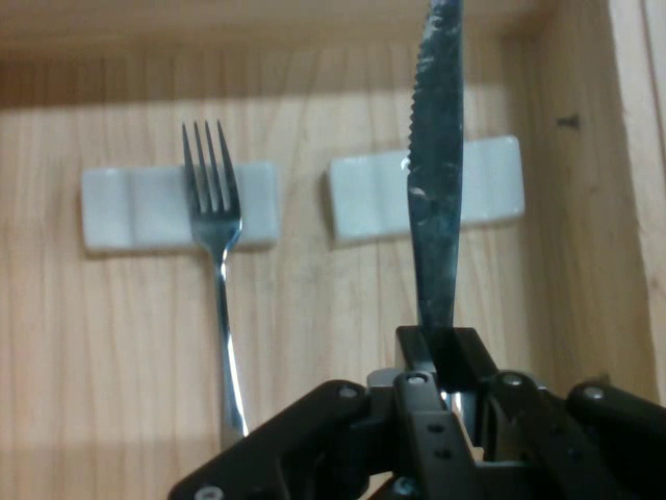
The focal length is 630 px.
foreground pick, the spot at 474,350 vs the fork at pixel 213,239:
spot at 474,350
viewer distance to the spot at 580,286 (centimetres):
33.1
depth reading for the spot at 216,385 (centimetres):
33.9
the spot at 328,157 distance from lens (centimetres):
35.2
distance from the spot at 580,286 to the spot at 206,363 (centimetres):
20.2
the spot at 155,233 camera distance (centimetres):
33.5
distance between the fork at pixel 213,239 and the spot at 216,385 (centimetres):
7.9
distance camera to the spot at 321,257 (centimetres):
34.7
